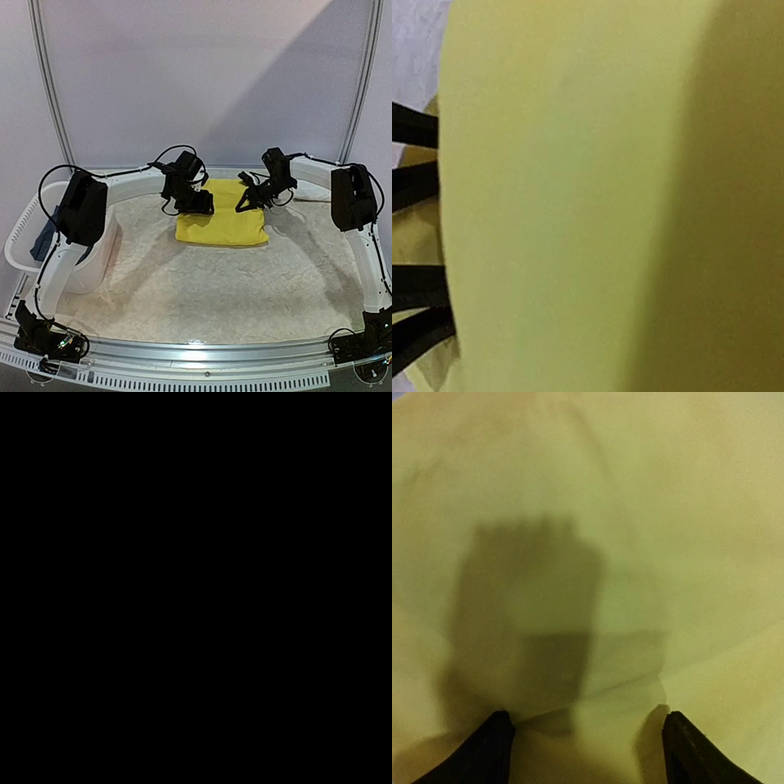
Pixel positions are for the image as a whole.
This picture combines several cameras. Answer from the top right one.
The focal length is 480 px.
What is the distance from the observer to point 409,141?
0.562 feet

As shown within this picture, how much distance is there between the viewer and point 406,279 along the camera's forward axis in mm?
128

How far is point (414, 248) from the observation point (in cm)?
19.1

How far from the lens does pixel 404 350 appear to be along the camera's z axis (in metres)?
0.15

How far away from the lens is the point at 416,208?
7.88 inches

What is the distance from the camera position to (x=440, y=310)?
0.15m

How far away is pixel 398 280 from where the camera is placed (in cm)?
12.7

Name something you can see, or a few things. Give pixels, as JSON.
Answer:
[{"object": "shorts", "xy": [771, 262]}]
